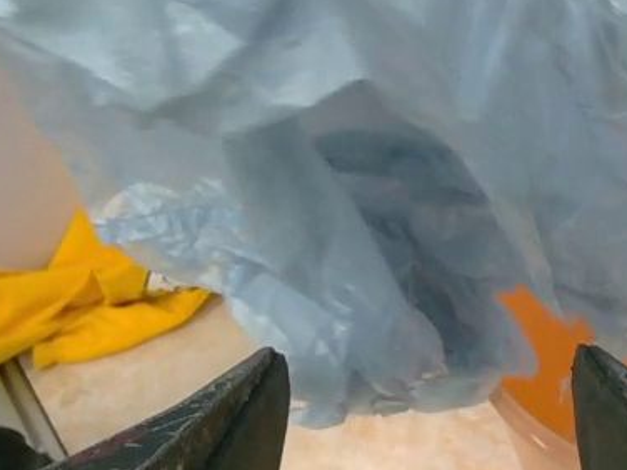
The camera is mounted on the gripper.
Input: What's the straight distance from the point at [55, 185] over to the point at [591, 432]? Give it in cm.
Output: 78cm
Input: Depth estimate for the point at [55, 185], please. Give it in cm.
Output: 83cm
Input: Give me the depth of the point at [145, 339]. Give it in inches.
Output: 30in
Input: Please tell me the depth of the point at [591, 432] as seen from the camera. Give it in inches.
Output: 5in
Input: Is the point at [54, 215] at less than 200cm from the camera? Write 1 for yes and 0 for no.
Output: 1
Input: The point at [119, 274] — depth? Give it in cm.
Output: 77cm
